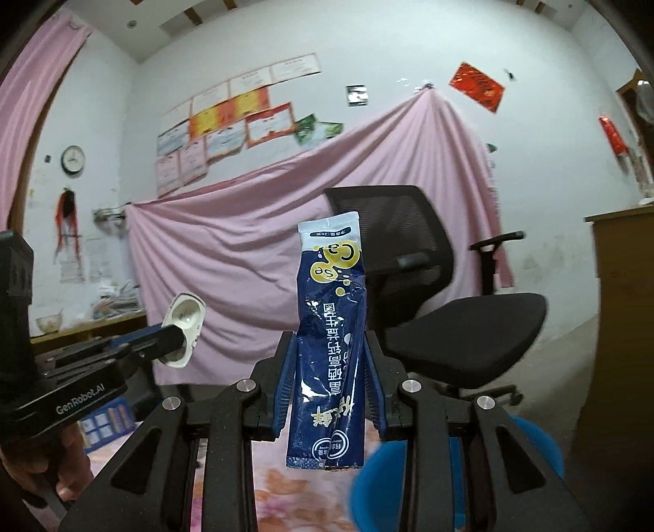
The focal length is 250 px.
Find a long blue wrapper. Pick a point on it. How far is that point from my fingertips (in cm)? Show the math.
Where the fingertips would meet: pixel (326, 342), depth ≈ 12.9 cm
Long blue wrapper: pixel (328, 418), depth ≈ 9.3 cm
Ahead = object depth - fingertip depth = 9.3 - 12.9 = -3.6 cm
Right of the fingertips ≈ 0.0 cm
Down from the fingertips ≈ 2.4 cm
Total distance = √(ahead² + right² + down²) = √((-3.6)² + 0.0² + 2.4²) = 4.3 cm
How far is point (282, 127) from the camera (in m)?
1.16
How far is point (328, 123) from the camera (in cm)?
112.7
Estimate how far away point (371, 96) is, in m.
1.09
